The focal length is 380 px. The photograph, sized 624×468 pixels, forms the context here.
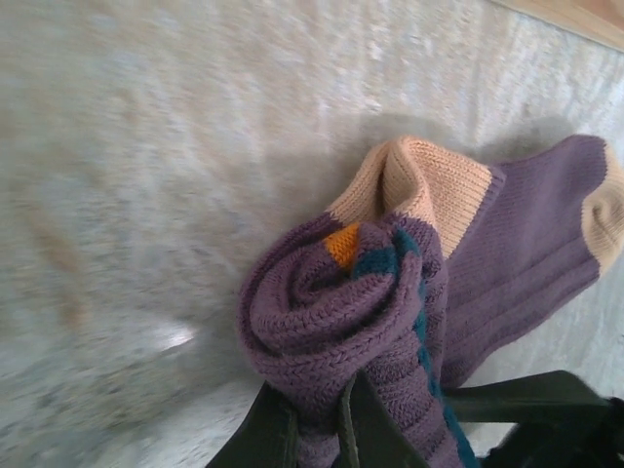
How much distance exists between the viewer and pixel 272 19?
0.288ft

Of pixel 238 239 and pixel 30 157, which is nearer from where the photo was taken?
pixel 30 157

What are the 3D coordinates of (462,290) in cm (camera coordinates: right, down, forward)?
(5.7, 2.0, 14.3)

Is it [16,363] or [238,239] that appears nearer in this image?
[16,363]

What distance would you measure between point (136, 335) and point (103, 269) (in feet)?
0.055

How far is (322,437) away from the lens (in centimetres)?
7.8

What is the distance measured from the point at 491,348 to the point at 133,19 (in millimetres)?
176

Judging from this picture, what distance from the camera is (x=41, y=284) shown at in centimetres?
7.1

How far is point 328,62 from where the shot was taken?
0.099 m

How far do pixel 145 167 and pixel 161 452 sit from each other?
0.068 m

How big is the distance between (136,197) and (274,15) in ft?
0.171

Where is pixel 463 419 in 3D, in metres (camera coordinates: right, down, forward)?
(0.052, 0.062, 0.128)

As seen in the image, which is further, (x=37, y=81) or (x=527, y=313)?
(x=527, y=313)

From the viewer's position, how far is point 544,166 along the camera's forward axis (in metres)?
0.145

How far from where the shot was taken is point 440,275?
0.335 feet

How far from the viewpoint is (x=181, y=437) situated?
0.309 ft

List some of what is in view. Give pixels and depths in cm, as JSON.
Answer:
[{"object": "socks", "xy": [331, 322], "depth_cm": 7.7}]

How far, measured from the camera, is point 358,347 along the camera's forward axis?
77 millimetres
